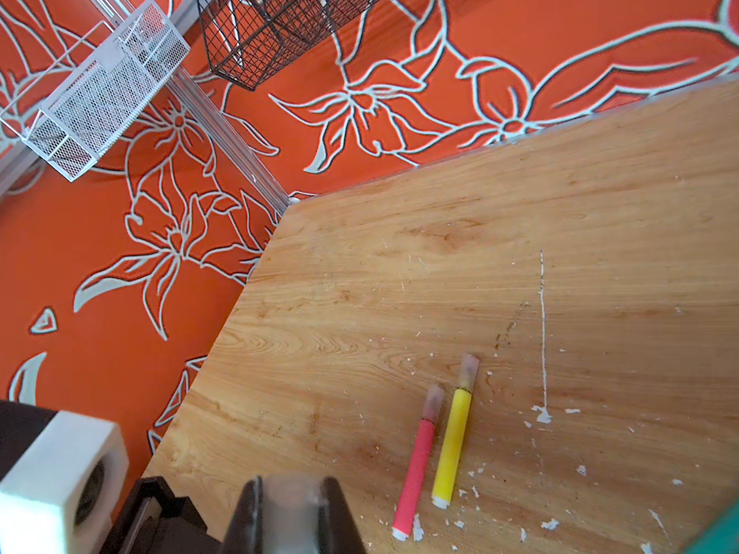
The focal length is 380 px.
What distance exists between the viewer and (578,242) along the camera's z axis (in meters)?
0.437

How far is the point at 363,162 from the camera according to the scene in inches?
29.16

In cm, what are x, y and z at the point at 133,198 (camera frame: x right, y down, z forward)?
(-43.4, -13.6, 62.2)

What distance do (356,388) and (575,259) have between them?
26.2 cm

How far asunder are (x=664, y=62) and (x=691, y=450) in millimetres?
401

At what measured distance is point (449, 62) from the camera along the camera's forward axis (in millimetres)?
559

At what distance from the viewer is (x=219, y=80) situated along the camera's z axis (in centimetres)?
68.9

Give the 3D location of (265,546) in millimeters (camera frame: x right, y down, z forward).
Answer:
(-23, 55, 78)

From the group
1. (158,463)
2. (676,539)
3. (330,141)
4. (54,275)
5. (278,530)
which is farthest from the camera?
(330,141)

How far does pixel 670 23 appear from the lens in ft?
1.547

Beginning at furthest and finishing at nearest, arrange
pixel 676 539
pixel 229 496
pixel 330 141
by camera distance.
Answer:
pixel 330 141, pixel 229 496, pixel 676 539

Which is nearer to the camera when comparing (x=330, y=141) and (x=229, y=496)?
(x=229, y=496)

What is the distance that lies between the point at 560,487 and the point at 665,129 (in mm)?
365

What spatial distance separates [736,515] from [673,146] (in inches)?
12.75

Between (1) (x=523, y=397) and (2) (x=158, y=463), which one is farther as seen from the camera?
(2) (x=158, y=463)

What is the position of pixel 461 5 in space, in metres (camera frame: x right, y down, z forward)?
(0.106, -0.313, 0.503)

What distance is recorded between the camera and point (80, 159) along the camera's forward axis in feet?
1.565

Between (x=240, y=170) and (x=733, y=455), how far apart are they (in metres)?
0.814

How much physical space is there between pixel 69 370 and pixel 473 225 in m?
0.648

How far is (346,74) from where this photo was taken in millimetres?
612

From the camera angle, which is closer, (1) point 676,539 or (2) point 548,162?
(1) point 676,539

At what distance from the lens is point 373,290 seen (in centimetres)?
55.1

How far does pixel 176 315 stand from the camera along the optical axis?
0.676m
